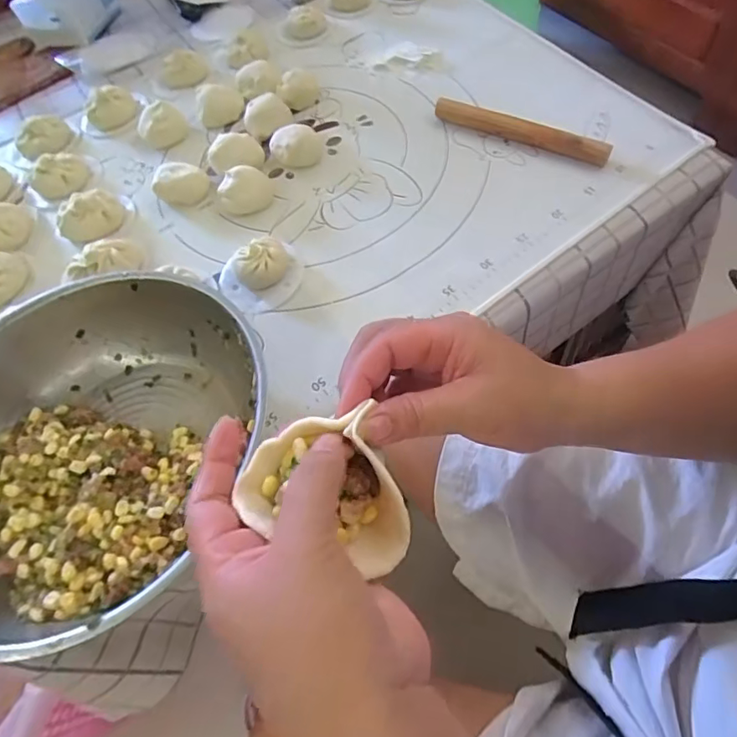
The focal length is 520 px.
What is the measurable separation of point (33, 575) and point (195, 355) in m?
0.19

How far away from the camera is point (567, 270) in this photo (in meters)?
0.48

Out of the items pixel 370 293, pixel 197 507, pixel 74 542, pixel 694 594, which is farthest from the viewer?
pixel 370 293

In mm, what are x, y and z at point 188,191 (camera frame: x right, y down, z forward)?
(-197, -204, 584)

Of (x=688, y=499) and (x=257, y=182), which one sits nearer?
(x=688, y=499)

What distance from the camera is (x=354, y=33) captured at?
70.2 cm

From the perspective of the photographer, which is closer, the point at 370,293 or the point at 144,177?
the point at 370,293

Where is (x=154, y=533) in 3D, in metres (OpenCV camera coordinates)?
(-0.145, 0.110, 0.403)

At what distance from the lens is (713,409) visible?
0.27 meters

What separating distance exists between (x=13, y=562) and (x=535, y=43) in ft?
2.55

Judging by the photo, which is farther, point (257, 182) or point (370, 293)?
point (257, 182)

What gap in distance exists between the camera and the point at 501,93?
690 mm

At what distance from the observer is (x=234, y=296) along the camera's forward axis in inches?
20.87

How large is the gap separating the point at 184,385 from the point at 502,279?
0.31 meters

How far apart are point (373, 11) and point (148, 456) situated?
0.69m

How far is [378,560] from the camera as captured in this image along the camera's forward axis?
0.24 meters

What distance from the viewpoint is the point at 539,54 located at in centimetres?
62.8

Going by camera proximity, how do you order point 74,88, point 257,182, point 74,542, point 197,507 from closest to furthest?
point 197,507 < point 74,542 < point 257,182 < point 74,88

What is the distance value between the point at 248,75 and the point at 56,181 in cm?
25.6

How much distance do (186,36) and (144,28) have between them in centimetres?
6.6

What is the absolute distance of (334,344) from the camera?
0.48 meters

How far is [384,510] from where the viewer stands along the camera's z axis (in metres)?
0.25

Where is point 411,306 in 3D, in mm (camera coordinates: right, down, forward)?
(45, -63, 489)
